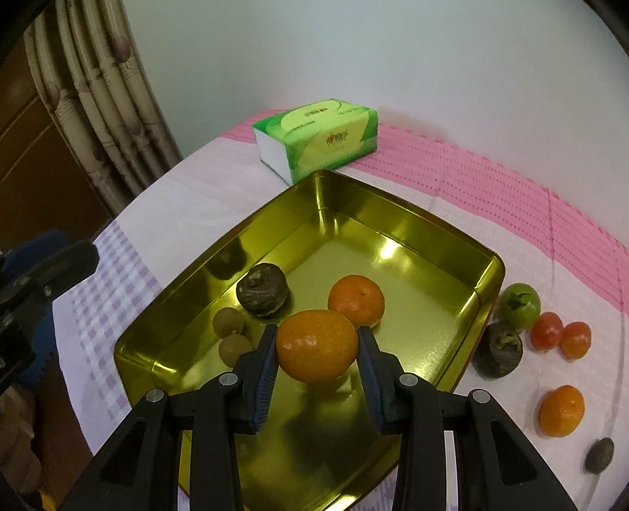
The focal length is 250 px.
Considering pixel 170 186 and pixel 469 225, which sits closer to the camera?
pixel 469 225

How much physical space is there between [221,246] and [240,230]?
1.8 centimetres

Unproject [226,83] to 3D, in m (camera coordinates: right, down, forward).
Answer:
(-0.220, -0.436, 0.495)

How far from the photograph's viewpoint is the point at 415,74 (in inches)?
10.55

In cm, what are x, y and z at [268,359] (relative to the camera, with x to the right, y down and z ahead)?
(-1.8, 4.1, 9.3)

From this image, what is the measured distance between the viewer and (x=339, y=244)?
0.716ft

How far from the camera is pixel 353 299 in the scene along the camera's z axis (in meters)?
0.153

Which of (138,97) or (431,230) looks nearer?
(431,230)

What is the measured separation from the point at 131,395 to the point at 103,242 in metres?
0.299

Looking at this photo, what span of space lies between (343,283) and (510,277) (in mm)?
157

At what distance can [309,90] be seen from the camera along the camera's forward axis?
40.0 centimetres

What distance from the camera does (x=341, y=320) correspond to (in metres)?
0.108

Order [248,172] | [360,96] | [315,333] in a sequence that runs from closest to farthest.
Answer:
[315,333]
[248,172]
[360,96]

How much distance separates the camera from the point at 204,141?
0.760 metres

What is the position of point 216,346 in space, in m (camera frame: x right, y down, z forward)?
(-0.076, 0.069, 0.174)

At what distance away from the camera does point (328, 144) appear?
0.859 feet

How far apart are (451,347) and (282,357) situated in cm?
12.2

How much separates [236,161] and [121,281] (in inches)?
9.21

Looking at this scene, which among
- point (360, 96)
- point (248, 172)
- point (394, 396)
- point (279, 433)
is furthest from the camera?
point (360, 96)

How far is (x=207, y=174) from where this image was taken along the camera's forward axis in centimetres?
33.8

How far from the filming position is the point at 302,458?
11.9 cm

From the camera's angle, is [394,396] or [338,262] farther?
[338,262]

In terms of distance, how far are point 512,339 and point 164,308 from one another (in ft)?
0.802
